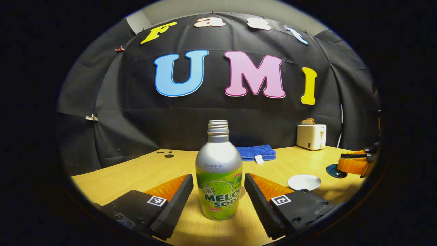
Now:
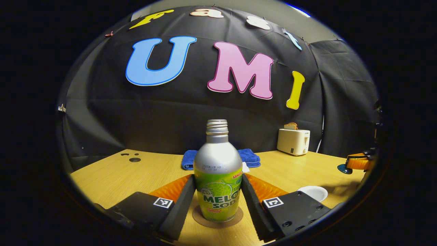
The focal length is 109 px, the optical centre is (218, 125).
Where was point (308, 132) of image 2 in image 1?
[324, 126]
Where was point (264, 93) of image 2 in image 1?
[277, 93]
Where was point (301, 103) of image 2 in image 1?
[317, 97]
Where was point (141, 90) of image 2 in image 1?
[172, 99]
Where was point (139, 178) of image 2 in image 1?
[172, 167]
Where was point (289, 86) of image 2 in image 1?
[302, 83]
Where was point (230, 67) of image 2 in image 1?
[242, 74]
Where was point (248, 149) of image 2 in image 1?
[266, 144]
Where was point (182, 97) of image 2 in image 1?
[206, 103]
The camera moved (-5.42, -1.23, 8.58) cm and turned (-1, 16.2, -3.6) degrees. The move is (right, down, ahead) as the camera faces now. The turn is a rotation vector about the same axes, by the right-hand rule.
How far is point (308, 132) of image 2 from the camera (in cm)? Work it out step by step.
Same point in image 1: (324, 126)
Lens distortion: too large to triangulate
Estimated depth ≈ 46.5 cm
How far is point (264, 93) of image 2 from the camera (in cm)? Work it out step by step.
Same point in image 1: (277, 93)
Lens distortion: too large to triangulate
Estimated depth ≈ 50.9 cm
